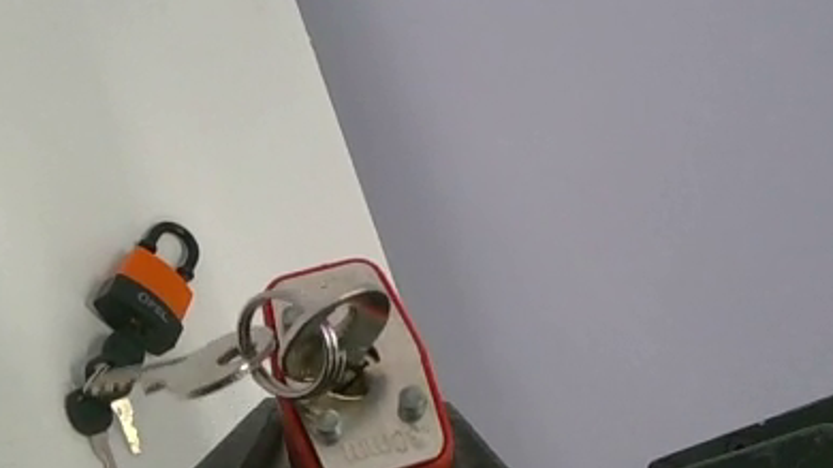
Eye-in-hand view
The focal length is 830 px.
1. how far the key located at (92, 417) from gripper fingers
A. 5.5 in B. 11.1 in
B
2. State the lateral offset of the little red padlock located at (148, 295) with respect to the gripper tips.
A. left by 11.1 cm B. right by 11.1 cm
A
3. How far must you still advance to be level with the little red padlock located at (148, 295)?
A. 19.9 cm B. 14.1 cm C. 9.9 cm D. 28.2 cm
A
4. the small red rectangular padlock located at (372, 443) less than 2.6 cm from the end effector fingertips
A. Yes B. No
B
